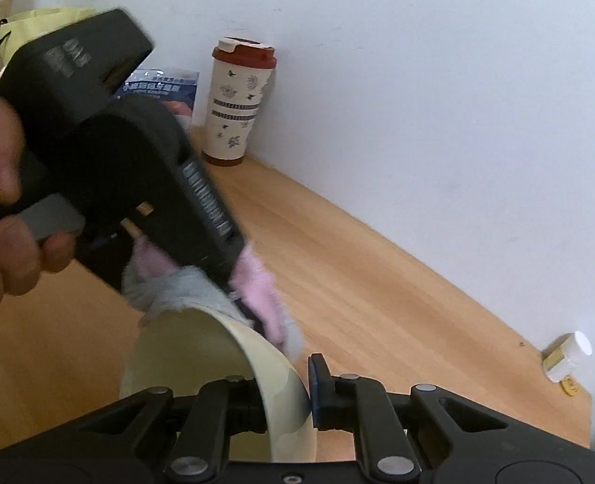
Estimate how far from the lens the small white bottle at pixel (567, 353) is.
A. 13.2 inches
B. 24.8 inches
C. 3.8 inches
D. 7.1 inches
A. 13.2 inches
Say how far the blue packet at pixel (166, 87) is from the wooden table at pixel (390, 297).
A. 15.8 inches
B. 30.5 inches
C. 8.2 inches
A. 15.8 inches
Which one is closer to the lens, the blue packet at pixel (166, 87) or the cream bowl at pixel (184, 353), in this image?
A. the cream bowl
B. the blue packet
A. the cream bowl
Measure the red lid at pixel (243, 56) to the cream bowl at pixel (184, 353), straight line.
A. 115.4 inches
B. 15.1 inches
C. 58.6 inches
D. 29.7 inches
B. 15.1 inches
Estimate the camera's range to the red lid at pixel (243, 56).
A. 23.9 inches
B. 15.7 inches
B. 15.7 inches
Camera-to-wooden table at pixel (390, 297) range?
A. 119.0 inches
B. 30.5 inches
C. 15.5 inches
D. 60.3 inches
C. 15.5 inches
